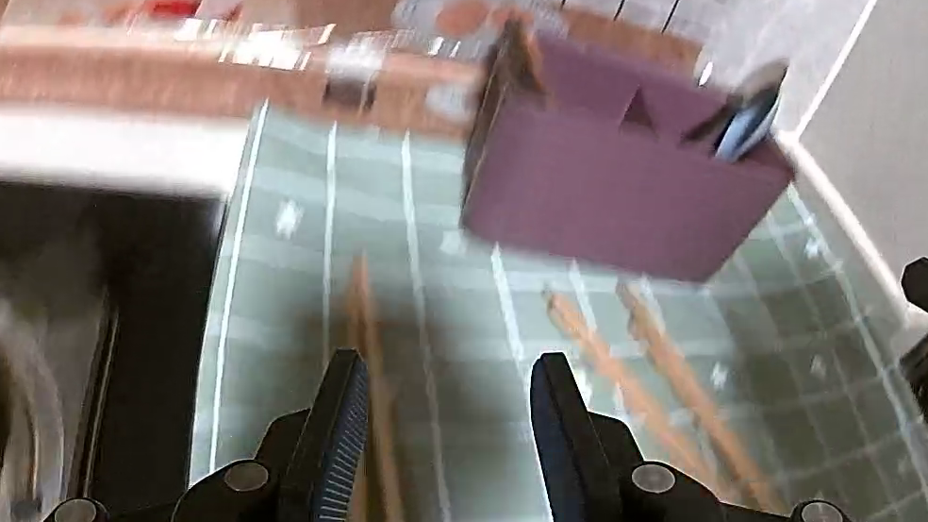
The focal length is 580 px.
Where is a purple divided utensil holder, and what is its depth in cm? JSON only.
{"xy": [619, 191], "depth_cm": 30.8}
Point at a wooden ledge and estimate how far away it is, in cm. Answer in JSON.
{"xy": [67, 49], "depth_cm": 31.1}
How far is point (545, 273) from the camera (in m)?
0.341
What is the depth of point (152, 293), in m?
0.257
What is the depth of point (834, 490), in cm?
26.3
